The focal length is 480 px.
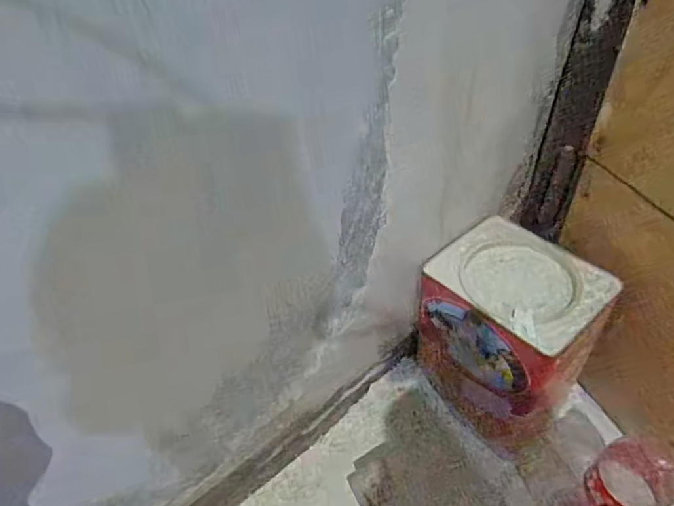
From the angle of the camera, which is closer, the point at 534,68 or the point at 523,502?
the point at 534,68

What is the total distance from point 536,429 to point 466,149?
13.67 inches

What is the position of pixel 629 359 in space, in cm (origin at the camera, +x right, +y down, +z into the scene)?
(32.3, 11.7, 52.8)

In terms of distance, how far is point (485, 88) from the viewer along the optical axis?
448 millimetres

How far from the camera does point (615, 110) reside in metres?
0.449

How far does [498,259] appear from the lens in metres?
0.528

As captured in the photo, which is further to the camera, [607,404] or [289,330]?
[607,404]

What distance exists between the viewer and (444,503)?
54.9cm

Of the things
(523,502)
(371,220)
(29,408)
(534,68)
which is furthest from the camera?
(523,502)

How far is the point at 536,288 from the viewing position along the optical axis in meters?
0.501

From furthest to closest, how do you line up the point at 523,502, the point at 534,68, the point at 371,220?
the point at 523,502
the point at 534,68
the point at 371,220

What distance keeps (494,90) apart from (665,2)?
0.142 metres

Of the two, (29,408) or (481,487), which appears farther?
(481,487)

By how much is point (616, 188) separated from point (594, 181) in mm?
27

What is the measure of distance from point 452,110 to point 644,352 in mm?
331

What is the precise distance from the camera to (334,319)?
0.476m

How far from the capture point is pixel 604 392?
1.887 feet

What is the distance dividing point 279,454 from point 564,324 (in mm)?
344

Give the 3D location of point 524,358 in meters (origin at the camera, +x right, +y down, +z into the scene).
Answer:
(0.178, 0.100, 0.454)

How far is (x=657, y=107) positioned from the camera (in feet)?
1.321

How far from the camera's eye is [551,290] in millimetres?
495

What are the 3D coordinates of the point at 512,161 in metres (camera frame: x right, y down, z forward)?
(0.201, -0.104, 0.546)

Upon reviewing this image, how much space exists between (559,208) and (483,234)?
0.091m
